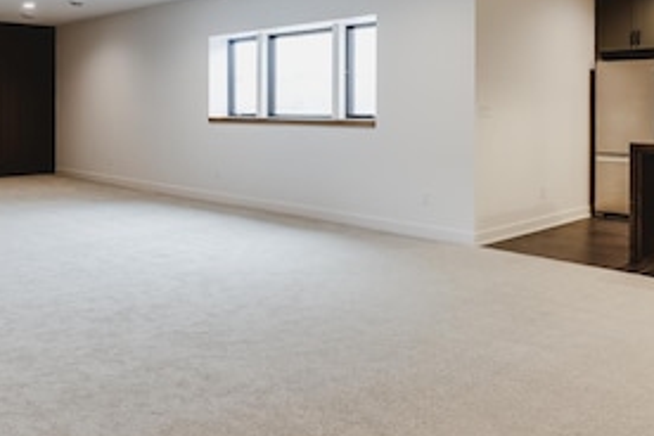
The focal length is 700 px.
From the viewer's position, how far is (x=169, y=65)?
28.6 ft

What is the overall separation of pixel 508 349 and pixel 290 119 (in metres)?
4.40

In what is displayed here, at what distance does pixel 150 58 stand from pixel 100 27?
1.52 m

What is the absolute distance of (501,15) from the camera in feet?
19.2

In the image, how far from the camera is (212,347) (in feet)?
11.2

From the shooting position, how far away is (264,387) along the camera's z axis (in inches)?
116

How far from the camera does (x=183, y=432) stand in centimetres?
257

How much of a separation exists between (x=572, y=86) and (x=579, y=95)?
18 centimetres

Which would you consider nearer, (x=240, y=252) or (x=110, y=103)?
(x=240, y=252)

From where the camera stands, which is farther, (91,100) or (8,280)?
(91,100)

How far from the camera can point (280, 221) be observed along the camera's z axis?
6922 mm

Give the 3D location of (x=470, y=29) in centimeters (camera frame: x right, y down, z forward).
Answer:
(118, -156, 560)

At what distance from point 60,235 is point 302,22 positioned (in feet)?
10.2

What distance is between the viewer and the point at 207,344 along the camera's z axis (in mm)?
3457

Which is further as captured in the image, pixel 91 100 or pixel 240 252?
pixel 91 100

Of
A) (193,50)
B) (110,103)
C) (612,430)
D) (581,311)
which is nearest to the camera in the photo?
(612,430)

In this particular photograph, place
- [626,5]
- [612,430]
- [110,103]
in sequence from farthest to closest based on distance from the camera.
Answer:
[110,103] > [626,5] > [612,430]

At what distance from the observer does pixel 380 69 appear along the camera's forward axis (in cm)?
629

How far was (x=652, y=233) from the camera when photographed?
5443 mm

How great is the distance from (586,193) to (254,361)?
5.24m

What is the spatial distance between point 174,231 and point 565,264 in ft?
11.1

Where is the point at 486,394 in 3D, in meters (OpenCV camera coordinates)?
(0.63, 0.68, 2.88)

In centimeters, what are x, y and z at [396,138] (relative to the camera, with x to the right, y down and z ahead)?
(63, -74, 627)
